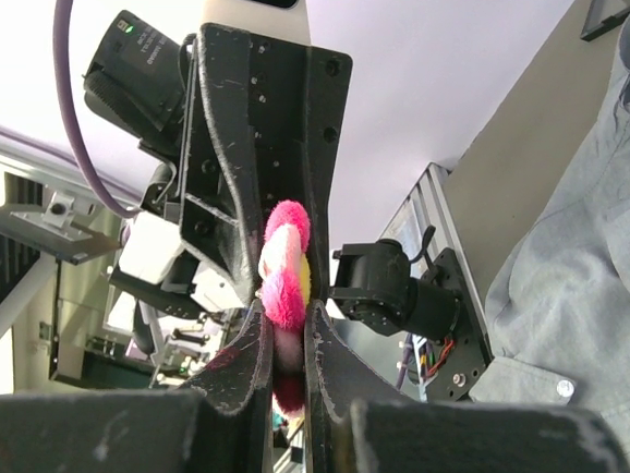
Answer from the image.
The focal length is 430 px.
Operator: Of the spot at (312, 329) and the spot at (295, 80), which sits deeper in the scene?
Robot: spot at (295, 80)
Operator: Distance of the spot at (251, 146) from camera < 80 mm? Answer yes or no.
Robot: No
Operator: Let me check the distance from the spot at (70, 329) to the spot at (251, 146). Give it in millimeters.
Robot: 4454
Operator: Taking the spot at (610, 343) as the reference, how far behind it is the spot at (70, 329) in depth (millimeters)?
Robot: 3592
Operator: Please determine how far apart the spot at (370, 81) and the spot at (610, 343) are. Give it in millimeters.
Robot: 472
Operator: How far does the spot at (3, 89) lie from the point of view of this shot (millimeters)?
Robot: 685
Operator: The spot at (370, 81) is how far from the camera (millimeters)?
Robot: 639
